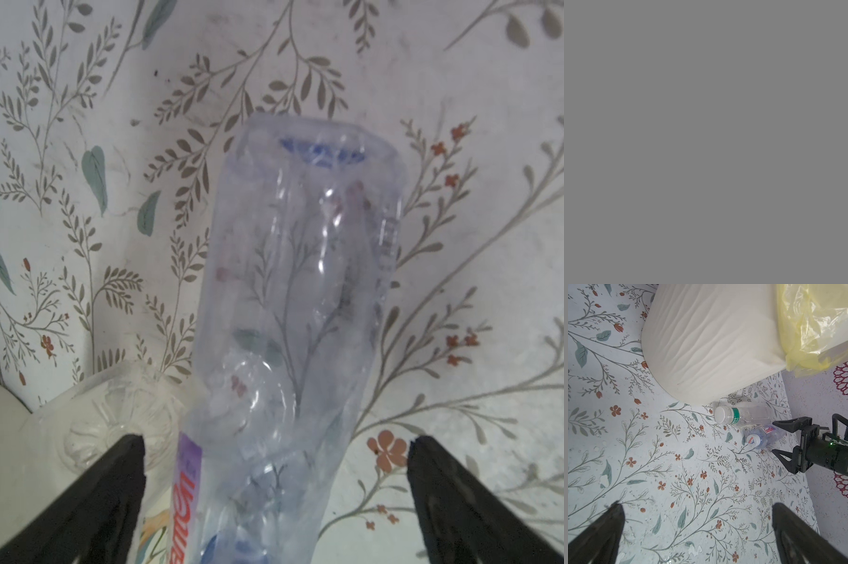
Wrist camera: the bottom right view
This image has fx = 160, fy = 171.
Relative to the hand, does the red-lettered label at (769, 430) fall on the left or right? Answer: Right!
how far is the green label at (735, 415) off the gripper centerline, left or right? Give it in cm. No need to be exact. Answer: Roughly 9 cm to the right for the green label at (735, 415).
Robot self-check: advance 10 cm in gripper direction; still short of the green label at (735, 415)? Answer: Yes.
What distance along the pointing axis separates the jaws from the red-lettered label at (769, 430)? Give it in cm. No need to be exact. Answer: 32 cm or so.
